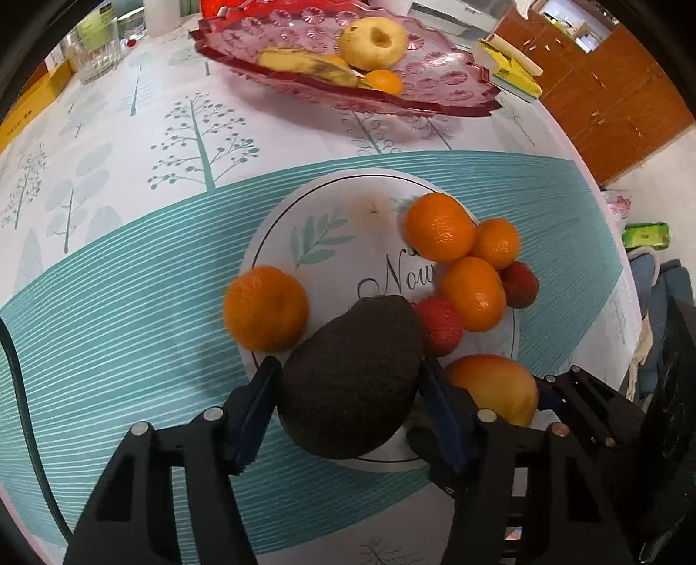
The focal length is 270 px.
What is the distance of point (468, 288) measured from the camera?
0.137 meters

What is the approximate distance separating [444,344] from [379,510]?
113 mm

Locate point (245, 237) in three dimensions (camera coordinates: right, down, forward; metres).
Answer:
(-0.060, -0.034, 0.148)

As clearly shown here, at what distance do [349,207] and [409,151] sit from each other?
86 mm

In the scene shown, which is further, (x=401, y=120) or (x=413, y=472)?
(x=401, y=120)

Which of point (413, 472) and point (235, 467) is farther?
point (413, 472)

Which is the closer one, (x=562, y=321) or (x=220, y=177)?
(x=220, y=177)

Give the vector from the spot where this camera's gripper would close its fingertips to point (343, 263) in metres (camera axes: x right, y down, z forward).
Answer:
(-0.001, -0.054, 0.028)

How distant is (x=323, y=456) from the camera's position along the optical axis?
0.097m

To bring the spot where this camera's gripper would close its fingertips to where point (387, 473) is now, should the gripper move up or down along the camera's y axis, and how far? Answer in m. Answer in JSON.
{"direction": "down", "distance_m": 0.073}

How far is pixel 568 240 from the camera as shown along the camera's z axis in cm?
23.9

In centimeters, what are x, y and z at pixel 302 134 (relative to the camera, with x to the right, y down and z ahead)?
(-3.4, -12.2, 17.6)

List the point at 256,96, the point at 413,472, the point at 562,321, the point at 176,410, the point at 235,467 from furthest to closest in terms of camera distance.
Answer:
the point at 562,321, the point at 256,96, the point at 413,472, the point at 176,410, the point at 235,467

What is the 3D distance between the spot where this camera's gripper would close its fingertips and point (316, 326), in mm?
29

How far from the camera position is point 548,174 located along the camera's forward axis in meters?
0.266

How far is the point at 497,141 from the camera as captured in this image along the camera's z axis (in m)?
0.245

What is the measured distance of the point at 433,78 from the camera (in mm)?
202

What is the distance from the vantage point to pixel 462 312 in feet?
0.458

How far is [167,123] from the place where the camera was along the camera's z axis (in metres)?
0.152

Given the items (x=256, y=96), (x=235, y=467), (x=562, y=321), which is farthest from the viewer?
(x=562, y=321)

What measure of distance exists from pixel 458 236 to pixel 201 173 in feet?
0.563

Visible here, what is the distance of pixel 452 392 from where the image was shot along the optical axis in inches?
3.45

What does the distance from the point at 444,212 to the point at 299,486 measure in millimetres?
179

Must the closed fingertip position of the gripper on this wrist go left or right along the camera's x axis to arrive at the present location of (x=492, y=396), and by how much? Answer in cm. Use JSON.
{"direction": "right", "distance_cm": 6.6}

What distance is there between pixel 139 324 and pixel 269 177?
123mm

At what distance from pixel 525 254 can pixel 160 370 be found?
294 millimetres

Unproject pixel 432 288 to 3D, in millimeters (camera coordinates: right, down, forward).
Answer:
(56, -4, 170)
